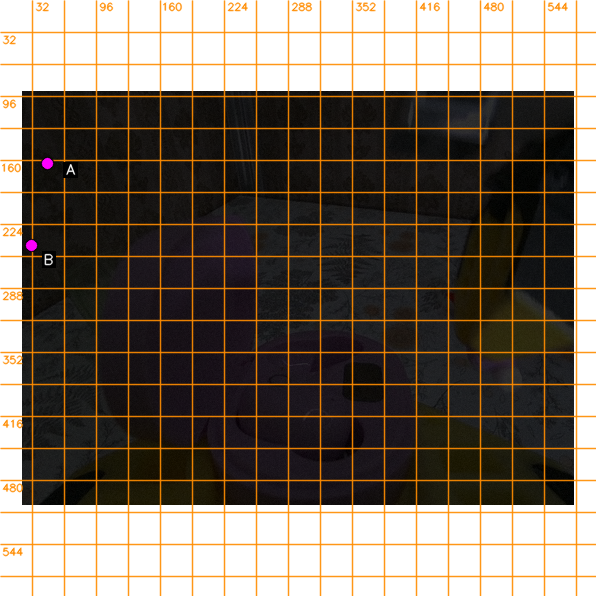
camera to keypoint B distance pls 49 cm
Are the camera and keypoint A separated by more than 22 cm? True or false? true
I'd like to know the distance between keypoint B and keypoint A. 11 cm
